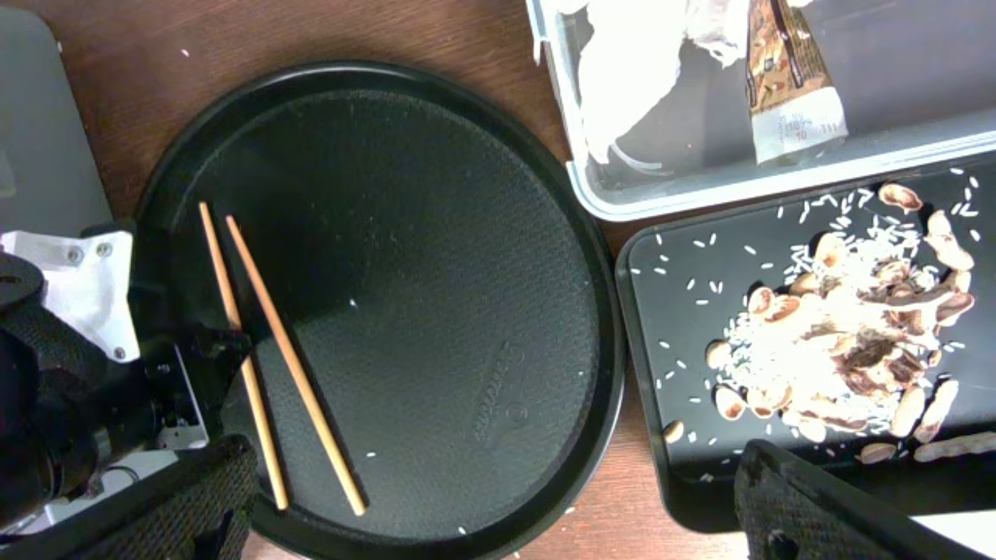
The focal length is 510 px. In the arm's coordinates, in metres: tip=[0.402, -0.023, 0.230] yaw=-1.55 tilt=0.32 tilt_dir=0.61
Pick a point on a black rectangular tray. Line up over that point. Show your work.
Black rectangular tray: pixel (685, 451)
Where the gripper would land: (563, 276)
Gap right in the image ≈ 0.082 m
Gap up in the image ≈ -0.114 m
Image right, in the arm's axes = (cos(yaw), sin(yaw)) = (cos(-1.55), sin(-1.55)) = (0.021, -1.000)
Image up, in the arm's axes = (-sin(yaw), cos(yaw)) = (1.000, 0.021)
Move = gap right * image right + gap up * image up = 0.082 * (0.021, -1.000) + (-0.114) * (1.000, 0.021) = (-0.112, -0.084) m
New position = tip + move = (0.402, -0.023) + (-0.112, -0.084) = (0.290, -0.107) m
Length of the move = sqrt((-0.112)^2 + (-0.084)^2) = 0.140 m
Already lined up (within 0.02 m)? 0.140 >= 0.02, so no
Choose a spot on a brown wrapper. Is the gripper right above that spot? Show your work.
Brown wrapper: pixel (786, 86)
Where the gripper would land: (563, 276)
Gap right in the image ≈ 0.098 m
Gap up in the image ≈ 0.098 m
Image right, in the arm's axes = (cos(yaw), sin(yaw)) = (cos(-1.55), sin(-1.55)) = (0.021, -1.000)
Image up, in the arm's axes = (-sin(yaw), cos(yaw)) = (1.000, 0.021)
Move = gap right * image right + gap up * image up = 0.098 * (0.021, -1.000) + 0.098 * (1.000, 0.021) = (0.100, -0.096) m
New position = tip + move = (0.402, -0.023) + (0.100, -0.096) = (0.502, -0.119) m
Length of the move = sqrt(0.100^2 + (-0.096)^2) = 0.139 m
Lined up (within 0.02 m)? 0.139 >= 0.02, so no
